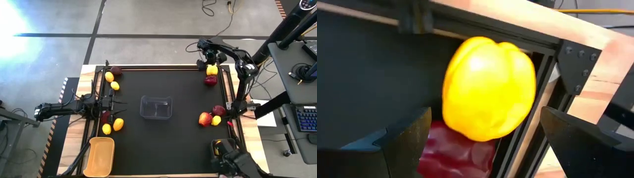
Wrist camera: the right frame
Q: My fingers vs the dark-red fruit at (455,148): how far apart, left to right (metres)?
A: 0.030 m to the left.
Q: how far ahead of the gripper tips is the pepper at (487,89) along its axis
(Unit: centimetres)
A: About 4.0 cm.
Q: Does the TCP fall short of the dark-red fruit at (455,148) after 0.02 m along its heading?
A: Yep.
